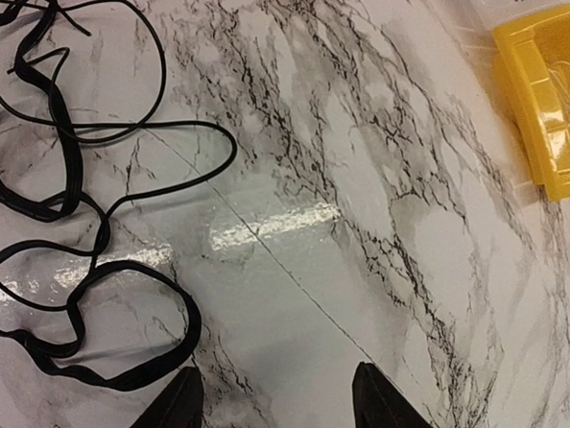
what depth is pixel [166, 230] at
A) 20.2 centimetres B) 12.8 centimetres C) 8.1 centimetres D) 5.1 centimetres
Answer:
B
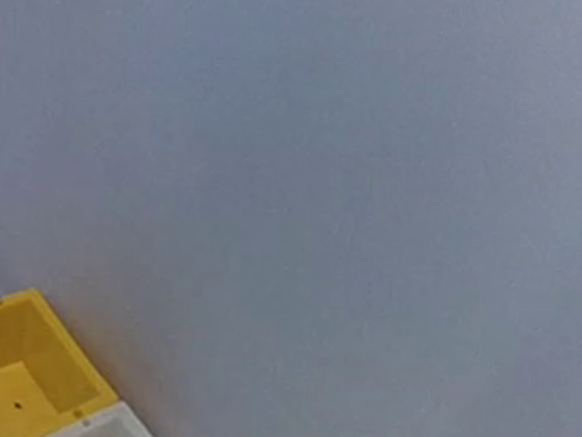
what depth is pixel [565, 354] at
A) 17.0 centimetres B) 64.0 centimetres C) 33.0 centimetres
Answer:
C
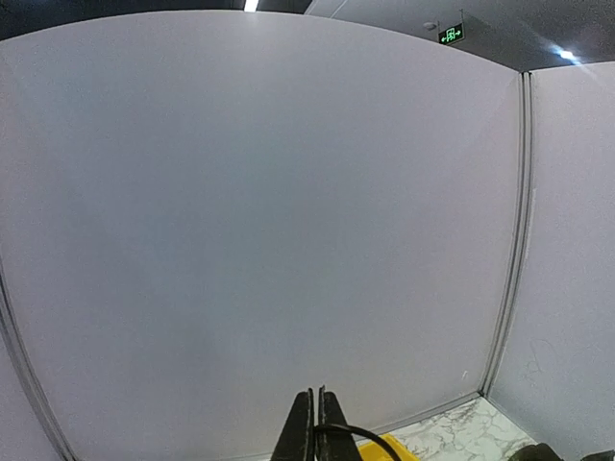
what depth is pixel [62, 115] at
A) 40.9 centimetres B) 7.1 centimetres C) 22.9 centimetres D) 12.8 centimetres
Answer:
A
